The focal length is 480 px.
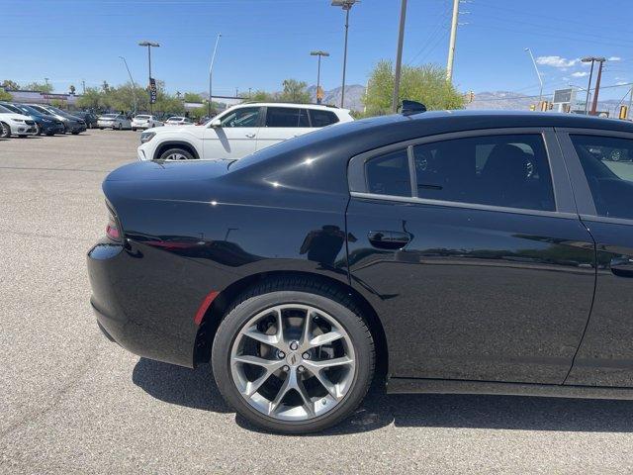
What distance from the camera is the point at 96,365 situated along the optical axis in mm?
3047

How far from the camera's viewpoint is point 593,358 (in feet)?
7.91

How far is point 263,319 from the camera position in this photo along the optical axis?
2.44 meters

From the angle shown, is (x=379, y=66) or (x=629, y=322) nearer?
(x=629, y=322)

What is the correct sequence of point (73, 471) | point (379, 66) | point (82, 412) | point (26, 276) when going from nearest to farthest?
point (73, 471) → point (82, 412) → point (26, 276) → point (379, 66)

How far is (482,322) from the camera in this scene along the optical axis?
237cm

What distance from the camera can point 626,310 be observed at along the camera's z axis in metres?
2.32

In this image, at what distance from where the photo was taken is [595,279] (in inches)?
90.0

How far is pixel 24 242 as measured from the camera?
216 inches

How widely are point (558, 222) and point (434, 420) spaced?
48.6 inches

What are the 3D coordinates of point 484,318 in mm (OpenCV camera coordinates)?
(821, 395, 2361)

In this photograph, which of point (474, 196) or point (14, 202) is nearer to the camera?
point (474, 196)

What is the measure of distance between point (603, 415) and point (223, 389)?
2.15 metres

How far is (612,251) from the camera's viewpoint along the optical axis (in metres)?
2.30

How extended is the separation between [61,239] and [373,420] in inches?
181

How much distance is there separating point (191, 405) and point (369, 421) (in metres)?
0.99

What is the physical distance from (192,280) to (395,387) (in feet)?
3.81

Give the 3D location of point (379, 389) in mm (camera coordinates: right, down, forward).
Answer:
(381, 921, 2924)

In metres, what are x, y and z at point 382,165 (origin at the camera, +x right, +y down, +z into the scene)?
(0.33, -0.36, 2.44)

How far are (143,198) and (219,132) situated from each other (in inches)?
300

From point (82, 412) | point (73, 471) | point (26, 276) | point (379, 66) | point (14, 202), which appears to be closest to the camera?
point (73, 471)

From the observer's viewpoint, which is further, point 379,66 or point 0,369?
point 379,66

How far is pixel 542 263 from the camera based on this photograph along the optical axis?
2.29 meters
